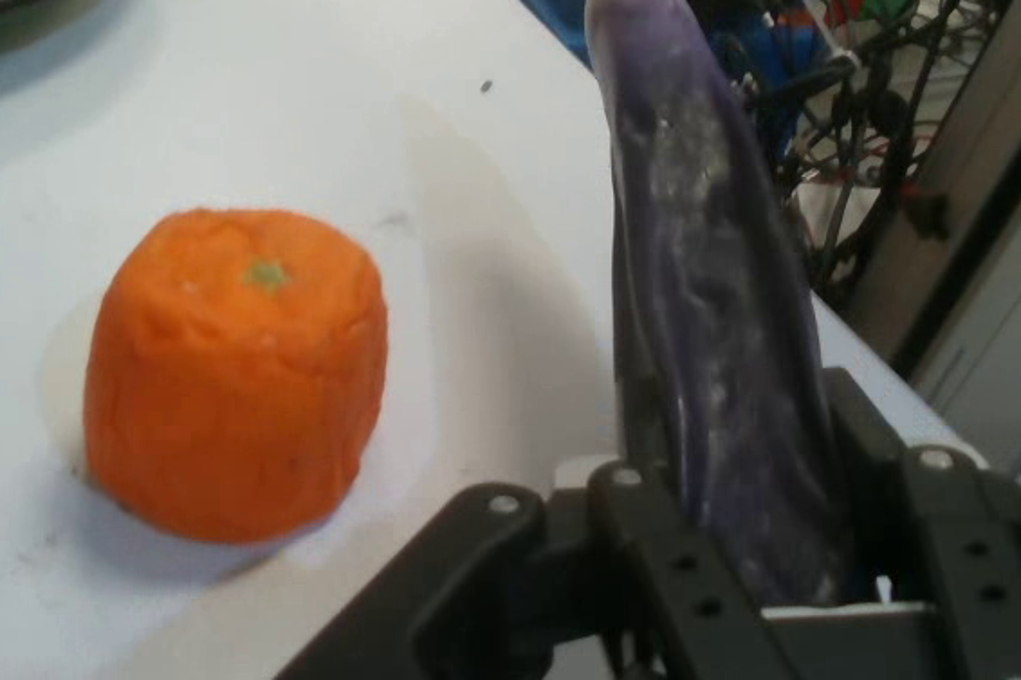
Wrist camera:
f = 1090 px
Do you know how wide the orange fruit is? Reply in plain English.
It measures about 5.8 cm.
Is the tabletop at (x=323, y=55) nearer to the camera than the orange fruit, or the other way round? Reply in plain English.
The nearer one is the orange fruit.
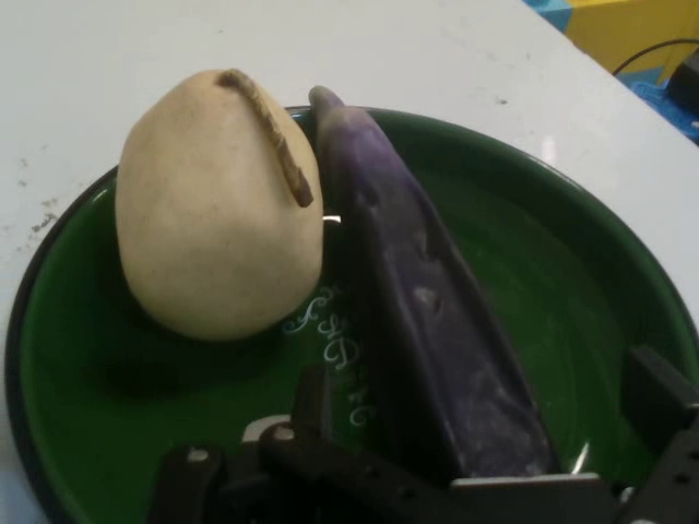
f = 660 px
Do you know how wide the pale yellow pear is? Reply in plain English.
It measures about 6.2 cm.
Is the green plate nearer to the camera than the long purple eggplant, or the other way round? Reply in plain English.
The nearer one is the long purple eggplant.
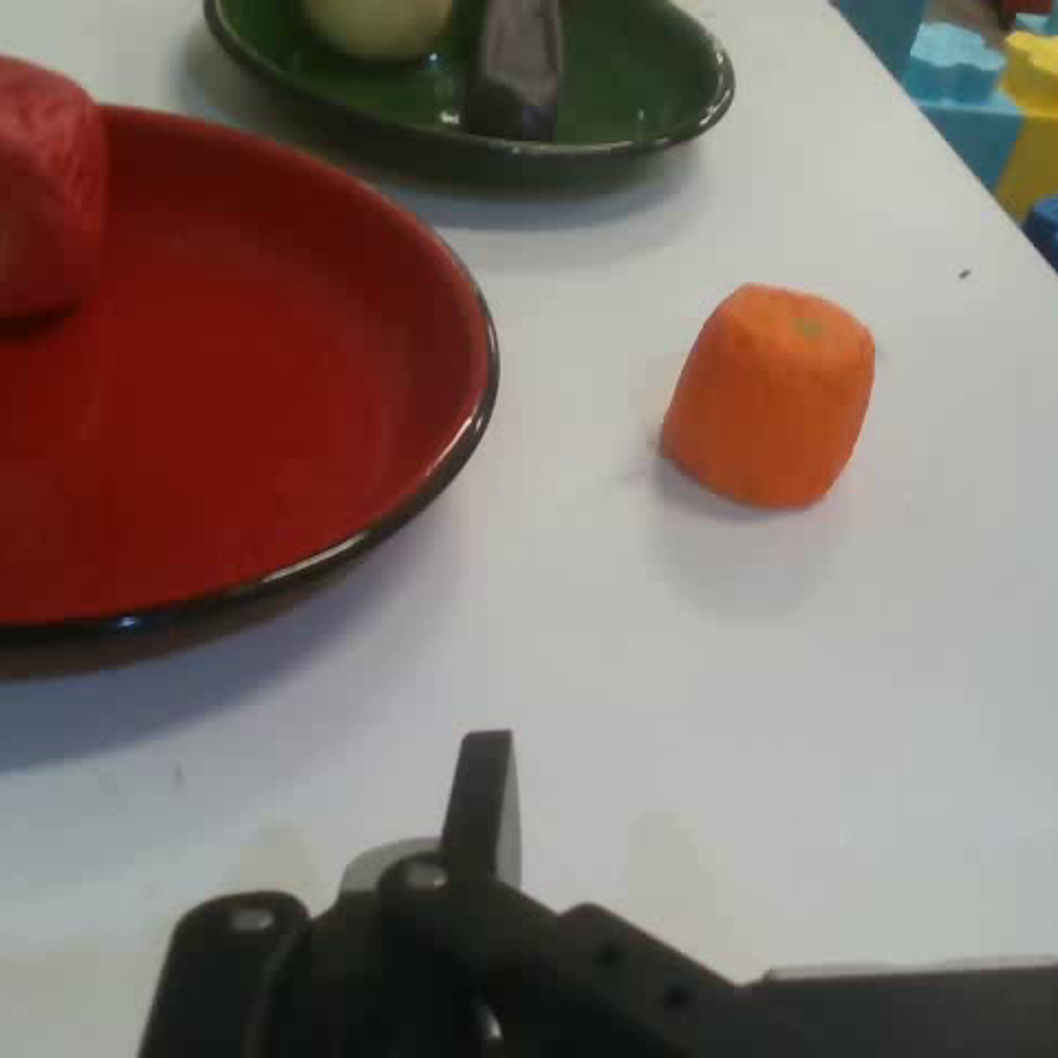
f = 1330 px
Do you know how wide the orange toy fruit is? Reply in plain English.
It measures about 5.8 cm.
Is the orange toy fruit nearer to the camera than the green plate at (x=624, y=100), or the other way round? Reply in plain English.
The nearer one is the orange toy fruit.
